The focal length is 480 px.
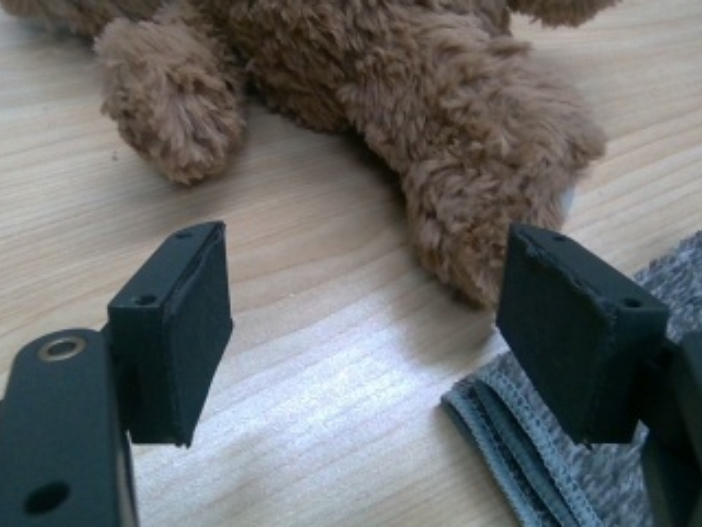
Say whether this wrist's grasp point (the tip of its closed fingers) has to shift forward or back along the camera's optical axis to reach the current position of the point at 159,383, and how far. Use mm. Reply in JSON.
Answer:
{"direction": "back", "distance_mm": 33}

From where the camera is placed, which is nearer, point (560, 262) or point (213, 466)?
point (560, 262)

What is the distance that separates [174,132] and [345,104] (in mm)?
75

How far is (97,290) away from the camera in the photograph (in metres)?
0.17

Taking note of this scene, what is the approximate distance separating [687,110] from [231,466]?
0.30 meters

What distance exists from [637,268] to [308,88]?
160 mm

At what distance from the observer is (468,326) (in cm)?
17.6

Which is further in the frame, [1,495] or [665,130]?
[665,130]

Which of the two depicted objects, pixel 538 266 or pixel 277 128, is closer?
pixel 538 266

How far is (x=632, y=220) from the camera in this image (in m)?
0.22

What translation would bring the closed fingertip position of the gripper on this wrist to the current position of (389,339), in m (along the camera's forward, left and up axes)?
(0.062, -0.012, -0.031)

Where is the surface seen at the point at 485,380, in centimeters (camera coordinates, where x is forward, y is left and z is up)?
(15.4, -4.3, -3.8)

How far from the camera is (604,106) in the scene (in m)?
0.27

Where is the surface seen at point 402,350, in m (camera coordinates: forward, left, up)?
(0.168, -0.018, -0.030)

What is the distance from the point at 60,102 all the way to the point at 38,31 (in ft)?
0.22

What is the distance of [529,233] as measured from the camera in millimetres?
105

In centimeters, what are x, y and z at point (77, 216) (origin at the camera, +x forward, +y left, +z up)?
(18.5, 10.9, 1.9)

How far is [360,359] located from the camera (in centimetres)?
16.4

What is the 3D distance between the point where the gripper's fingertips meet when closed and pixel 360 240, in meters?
0.09

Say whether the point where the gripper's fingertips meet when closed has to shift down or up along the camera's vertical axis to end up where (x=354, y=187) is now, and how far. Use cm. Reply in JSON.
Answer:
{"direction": "up", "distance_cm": 2.9}

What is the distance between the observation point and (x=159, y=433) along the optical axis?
77 mm

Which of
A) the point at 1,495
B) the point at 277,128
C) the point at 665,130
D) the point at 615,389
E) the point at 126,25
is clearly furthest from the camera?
the point at 665,130

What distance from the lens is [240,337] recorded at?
16.3 cm

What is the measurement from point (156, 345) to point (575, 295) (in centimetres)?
7.1

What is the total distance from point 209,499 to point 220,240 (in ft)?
0.26

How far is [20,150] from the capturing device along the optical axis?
0.663ft

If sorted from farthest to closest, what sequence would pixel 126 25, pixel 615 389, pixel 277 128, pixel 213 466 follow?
pixel 277 128 > pixel 126 25 > pixel 213 466 > pixel 615 389
